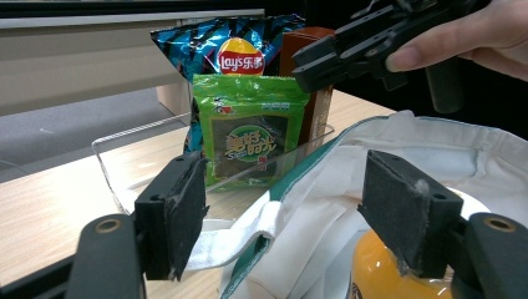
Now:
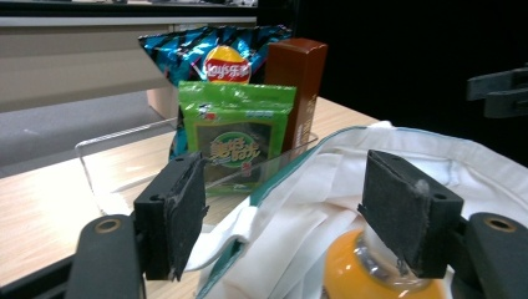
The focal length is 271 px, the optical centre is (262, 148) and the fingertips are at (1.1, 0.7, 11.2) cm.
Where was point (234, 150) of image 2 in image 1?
[250, 143]
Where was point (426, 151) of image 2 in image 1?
[450, 141]
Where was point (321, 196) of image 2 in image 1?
[340, 189]
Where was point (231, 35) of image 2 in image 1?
[243, 26]
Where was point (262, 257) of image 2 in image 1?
[282, 252]
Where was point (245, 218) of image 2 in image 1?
[269, 213]
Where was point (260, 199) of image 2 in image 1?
[284, 194]
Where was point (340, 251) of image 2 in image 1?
[368, 246]
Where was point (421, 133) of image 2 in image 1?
[445, 122]
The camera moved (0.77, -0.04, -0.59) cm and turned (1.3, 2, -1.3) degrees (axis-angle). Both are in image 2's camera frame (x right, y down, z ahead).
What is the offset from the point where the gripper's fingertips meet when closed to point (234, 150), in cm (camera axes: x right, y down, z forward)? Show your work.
Match in image 1: (250, 143)
Lens distortion: small
Without the rotation = (250, 143) rotated by (-1.3, -2, 1.3) degrees = (241, 149)
Disparity in x = 241 - 234 = 7 px, too small to triangulate
Depth: about 30.5 cm
Right of the camera = (x - centre x) * depth / focal length = (234 - 262) * 30.5 / 271 = -3.2 cm
Down from the camera = (y - centre y) * depth / focal length = (150 - 148) * 30.5 / 271 = 0.2 cm
Offset = (right, down, depth) - fingertips = (-3.2, 0.2, 30.5) - (1.1, 0.7, 11.2) = (-4.3, -0.5, 19.3) cm
Between the fingers? no
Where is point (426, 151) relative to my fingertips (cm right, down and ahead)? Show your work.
Match in image 1: (450, 141)
Lens distortion: small, but the shift is too small to rely on once the turn is undone
Depth: about 28.7 cm
Right of the camera = (x - centre x) * depth / focal length = (426 - 262) * 28.7 / 271 = 17.4 cm
Down from the camera = (y - centre y) * depth / focal length = (151 - 148) * 28.7 / 271 = 0.3 cm
Offset = (right, down, depth) - fingertips = (17.4, 0.3, 28.7) - (1.1, 0.7, 11.2) = (16.3, -0.4, 17.5) cm
Between the fingers? no
